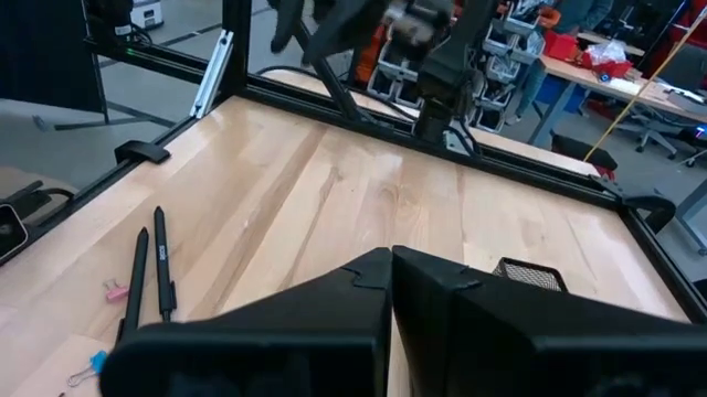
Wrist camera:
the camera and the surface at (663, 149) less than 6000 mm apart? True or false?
true
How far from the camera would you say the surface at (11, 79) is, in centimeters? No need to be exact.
164 cm
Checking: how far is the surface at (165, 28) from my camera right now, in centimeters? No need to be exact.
285 cm
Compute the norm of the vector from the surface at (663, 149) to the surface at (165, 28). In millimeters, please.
4625 mm
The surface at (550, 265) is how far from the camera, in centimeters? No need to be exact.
47 cm
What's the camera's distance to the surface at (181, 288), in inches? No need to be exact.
13 in
